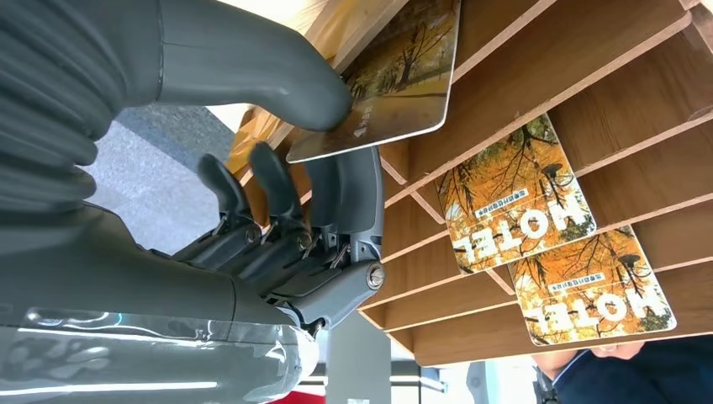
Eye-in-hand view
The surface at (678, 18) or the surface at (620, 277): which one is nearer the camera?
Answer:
The surface at (678, 18)
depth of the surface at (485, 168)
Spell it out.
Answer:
Fourteen centimetres
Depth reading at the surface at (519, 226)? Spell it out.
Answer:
Thirteen centimetres
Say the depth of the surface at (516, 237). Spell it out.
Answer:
Thirteen centimetres
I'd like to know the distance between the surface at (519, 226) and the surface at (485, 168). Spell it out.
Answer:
Three centimetres
